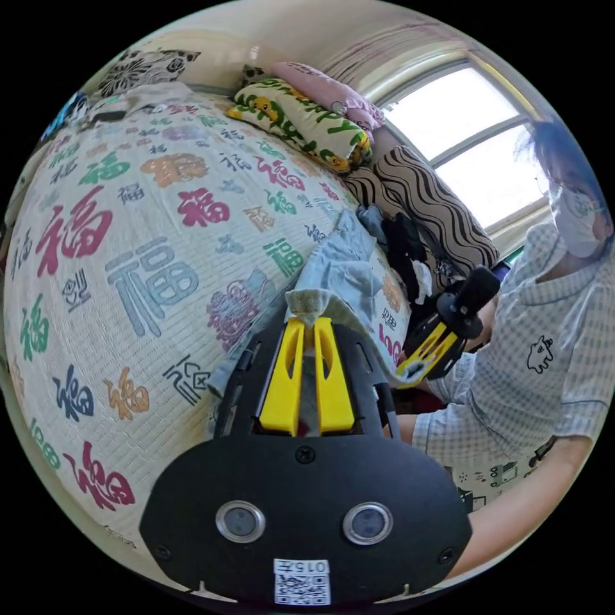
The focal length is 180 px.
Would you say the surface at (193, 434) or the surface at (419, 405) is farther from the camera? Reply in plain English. The surface at (419, 405) is more distant.
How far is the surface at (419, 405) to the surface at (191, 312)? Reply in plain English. Best guess: 57.3 inches.
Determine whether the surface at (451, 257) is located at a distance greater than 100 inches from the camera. no
